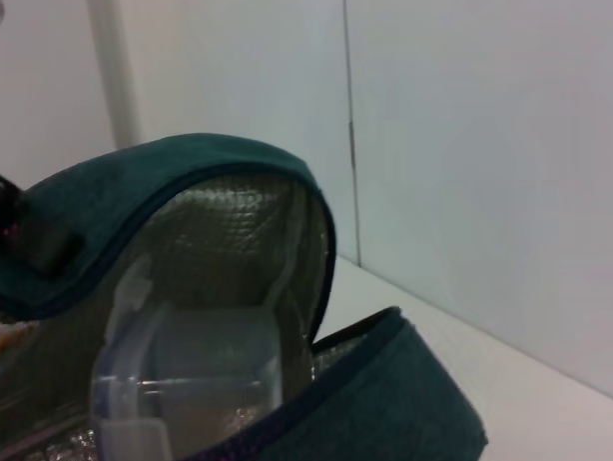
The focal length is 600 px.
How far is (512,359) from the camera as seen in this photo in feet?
1.45

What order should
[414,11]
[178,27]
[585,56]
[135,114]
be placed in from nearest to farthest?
[585,56]
[414,11]
[178,27]
[135,114]

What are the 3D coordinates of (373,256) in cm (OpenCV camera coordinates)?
(6.4, 2.5, 57.3)

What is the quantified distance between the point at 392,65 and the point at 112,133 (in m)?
0.84

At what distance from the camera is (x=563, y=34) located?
0.35m

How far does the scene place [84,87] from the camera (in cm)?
113.6

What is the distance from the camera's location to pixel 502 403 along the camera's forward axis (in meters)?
0.40

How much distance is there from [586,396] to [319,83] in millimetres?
350

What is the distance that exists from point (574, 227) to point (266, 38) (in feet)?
1.31

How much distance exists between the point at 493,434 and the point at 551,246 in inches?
4.92

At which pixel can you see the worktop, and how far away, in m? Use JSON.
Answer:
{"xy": [542, 409], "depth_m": 0.390}

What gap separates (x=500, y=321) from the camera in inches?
17.87

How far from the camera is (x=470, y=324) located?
485mm

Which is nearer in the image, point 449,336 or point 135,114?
point 449,336

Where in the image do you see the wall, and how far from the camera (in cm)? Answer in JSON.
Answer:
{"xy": [482, 138], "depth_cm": 42.0}

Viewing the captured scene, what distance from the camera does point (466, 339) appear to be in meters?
0.47

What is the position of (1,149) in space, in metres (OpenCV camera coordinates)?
(-0.557, -0.148, 1.119)

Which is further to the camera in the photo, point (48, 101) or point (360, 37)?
point (48, 101)

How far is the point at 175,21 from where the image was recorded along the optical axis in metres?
0.85
